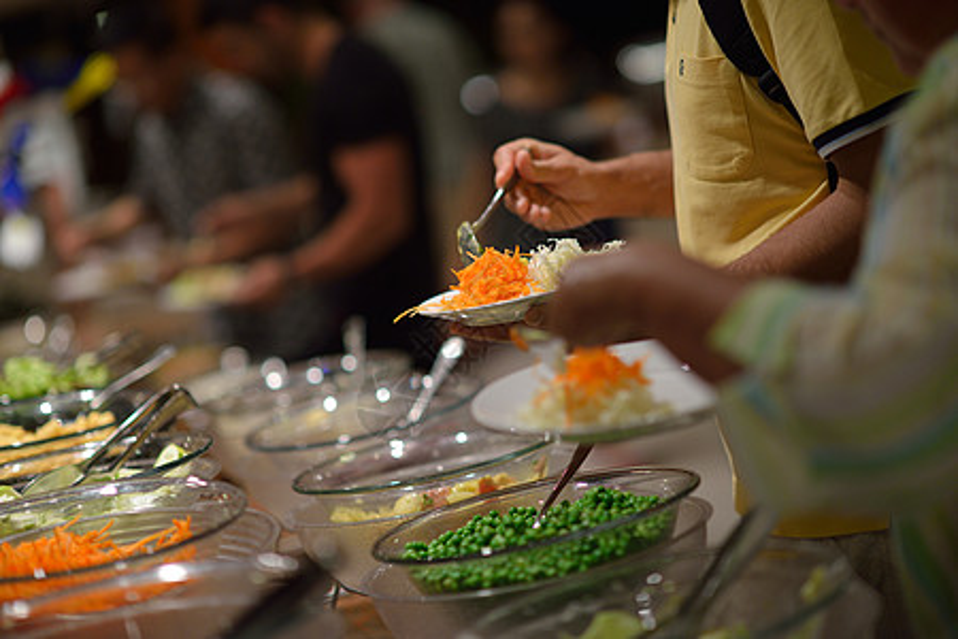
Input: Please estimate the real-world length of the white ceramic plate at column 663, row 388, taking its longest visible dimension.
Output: 19 cm
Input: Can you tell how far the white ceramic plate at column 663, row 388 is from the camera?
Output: 128 cm
